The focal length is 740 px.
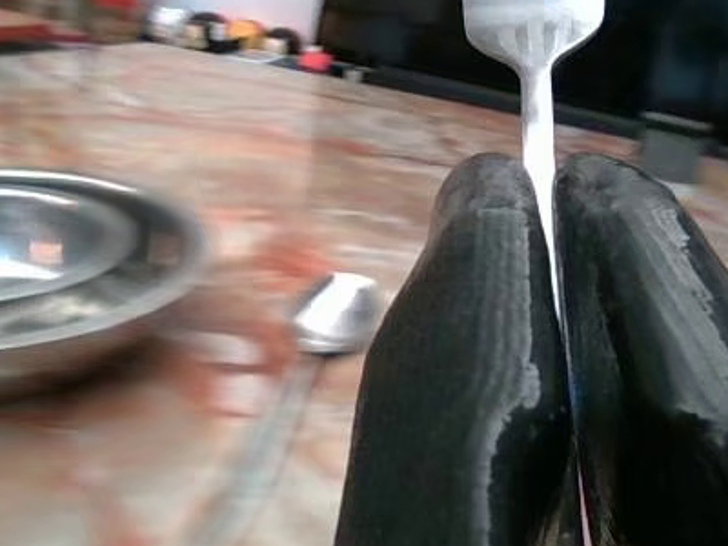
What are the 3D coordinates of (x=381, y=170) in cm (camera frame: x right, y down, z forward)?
(1.6, -8.9, 63.2)

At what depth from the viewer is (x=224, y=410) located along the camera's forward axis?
29.4 cm

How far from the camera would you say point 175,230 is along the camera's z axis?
334mm

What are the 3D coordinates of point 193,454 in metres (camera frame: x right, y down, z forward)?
(-0.059, 0.063, 0.270)

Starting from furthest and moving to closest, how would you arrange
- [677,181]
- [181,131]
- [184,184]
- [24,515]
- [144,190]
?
[677,181]
[181,131]
[184,184]
[144,190]
[24,515]

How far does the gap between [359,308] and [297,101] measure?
0.555 m

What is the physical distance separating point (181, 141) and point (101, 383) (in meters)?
0.365

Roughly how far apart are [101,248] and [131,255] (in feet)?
0.049

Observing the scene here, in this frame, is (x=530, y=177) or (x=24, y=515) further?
(x=24, y=515)

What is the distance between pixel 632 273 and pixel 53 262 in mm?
313

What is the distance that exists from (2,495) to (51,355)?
4.5cm

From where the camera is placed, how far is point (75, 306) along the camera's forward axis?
285 mm

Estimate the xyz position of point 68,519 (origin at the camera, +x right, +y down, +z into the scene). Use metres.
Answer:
(-0.090, 0.075, 0.238)

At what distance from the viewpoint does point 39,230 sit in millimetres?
341

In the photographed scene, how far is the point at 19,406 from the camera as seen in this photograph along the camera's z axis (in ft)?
0.929

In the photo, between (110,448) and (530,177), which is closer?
(530,177)

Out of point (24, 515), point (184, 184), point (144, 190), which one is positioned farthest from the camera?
point (184, 184)

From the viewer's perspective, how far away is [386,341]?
0.067m

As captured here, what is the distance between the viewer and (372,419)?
6.4cm

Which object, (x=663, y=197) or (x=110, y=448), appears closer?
(x=663, y=197)

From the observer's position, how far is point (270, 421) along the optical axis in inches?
11.41

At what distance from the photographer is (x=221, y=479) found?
0.260 metres

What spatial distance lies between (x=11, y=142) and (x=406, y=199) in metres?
0.298
